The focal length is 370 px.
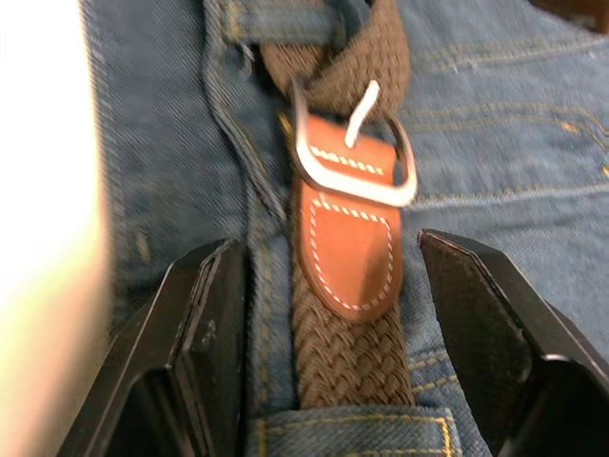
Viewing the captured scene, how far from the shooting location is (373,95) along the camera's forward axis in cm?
10.7

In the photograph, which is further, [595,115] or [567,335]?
[595,115]

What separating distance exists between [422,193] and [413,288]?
35 mm

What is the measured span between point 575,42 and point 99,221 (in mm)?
247

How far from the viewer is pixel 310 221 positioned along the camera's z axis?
0.098 meters

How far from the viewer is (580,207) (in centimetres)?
15.1

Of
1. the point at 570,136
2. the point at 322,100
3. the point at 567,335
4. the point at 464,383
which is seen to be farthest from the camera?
the point at 570,136

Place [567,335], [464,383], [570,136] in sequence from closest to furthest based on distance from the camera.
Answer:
[567,335] → [464,383] → [570,136]

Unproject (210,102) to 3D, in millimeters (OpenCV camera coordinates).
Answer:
(-27, -36, 109)

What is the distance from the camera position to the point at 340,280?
95 mm

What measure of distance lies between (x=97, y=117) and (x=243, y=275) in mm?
62

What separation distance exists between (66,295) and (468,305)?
90mm

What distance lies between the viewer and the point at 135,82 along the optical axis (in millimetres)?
109

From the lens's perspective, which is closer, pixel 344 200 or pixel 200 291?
pixel 200 291

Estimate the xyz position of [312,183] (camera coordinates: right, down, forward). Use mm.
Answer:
(2, -11, 97)

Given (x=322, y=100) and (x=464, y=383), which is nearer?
(x=464, y=383)

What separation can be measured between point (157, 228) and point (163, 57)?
0.053 meters

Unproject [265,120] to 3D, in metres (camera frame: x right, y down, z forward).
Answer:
(-0.011, -0.032, 0.113)

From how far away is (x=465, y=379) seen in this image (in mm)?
83

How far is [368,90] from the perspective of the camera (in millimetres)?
106

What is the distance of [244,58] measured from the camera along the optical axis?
11.4 centimetres

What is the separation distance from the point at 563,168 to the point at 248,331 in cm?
14.8

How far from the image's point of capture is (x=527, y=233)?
13.7 cm
